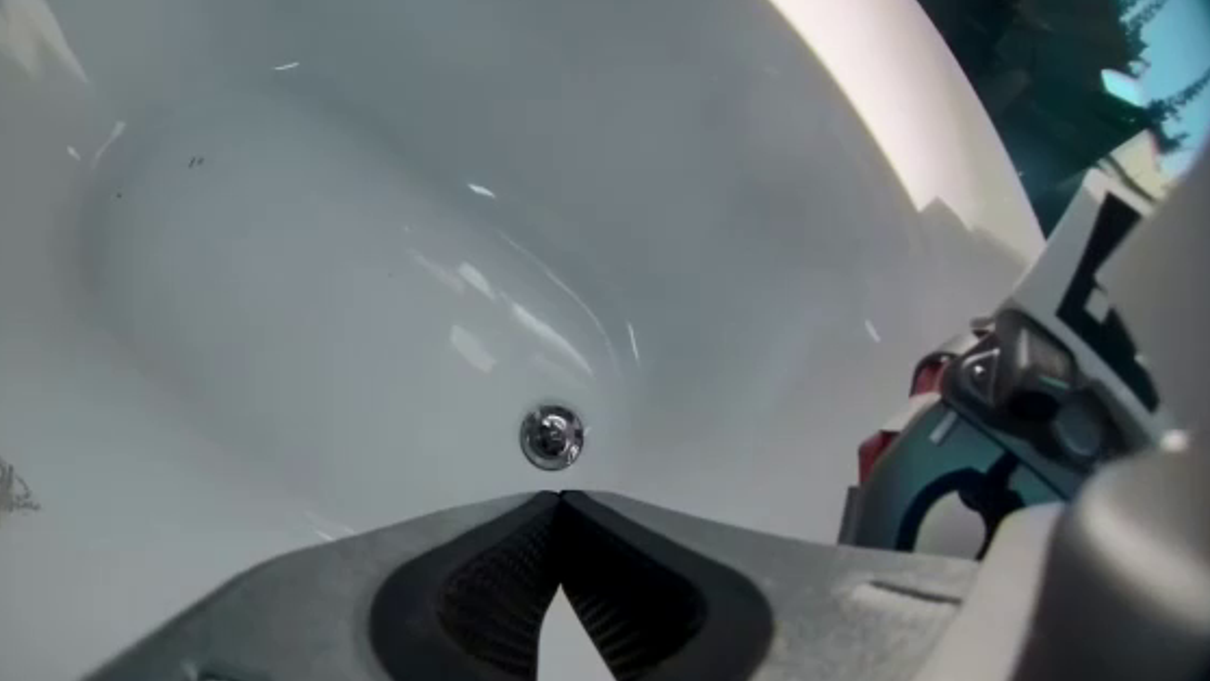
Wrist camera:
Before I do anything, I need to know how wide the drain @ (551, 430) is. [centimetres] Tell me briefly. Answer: To fit around the drain @ (551, 430), the fingers should spread 7 cm.
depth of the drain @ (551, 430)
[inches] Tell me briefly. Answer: From the viewpoint of this photo, the drain @ (551, 430) is 13 in away.
